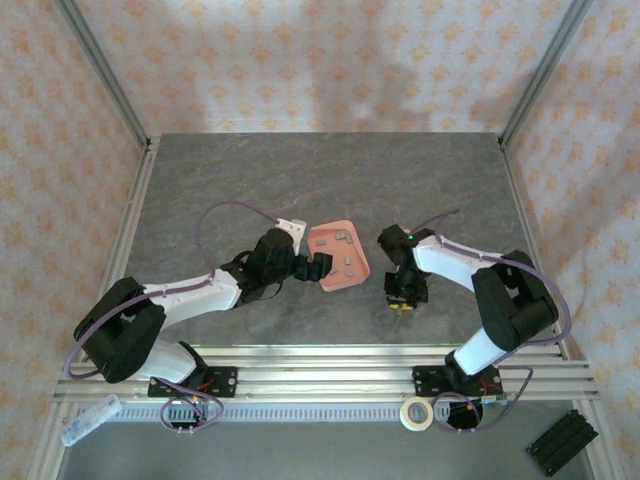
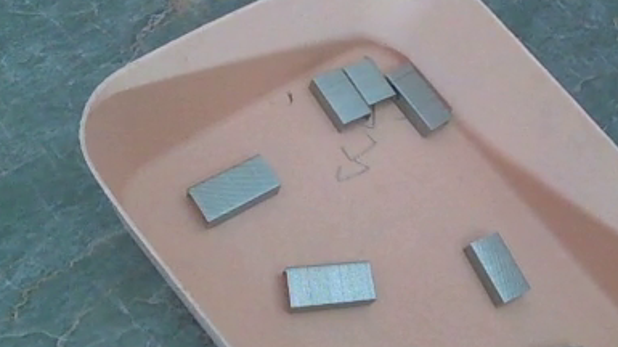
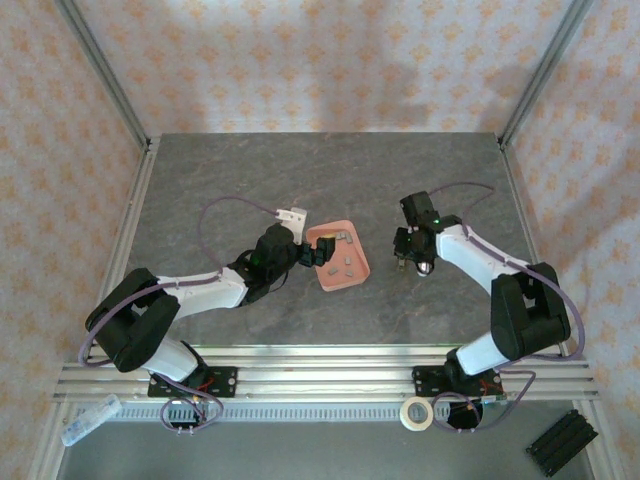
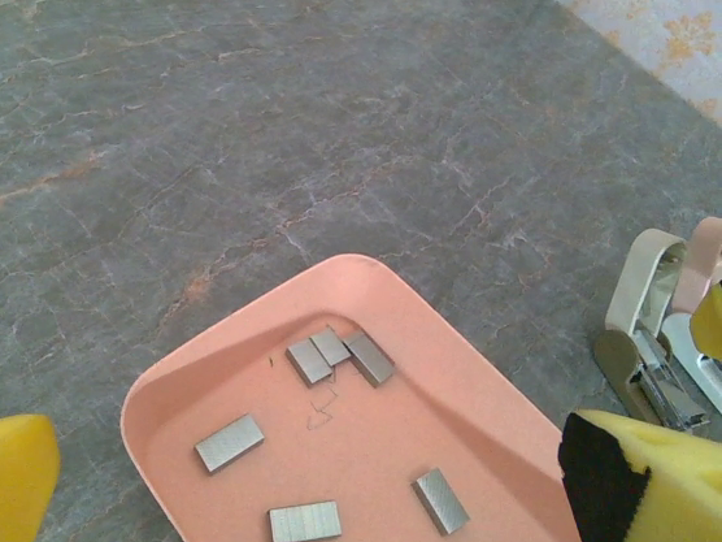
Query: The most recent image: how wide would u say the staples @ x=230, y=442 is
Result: 1.2 centimetres
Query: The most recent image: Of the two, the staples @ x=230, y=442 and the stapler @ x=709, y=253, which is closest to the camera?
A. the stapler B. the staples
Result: B
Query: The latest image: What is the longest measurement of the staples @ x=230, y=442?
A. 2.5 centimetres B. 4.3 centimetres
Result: A
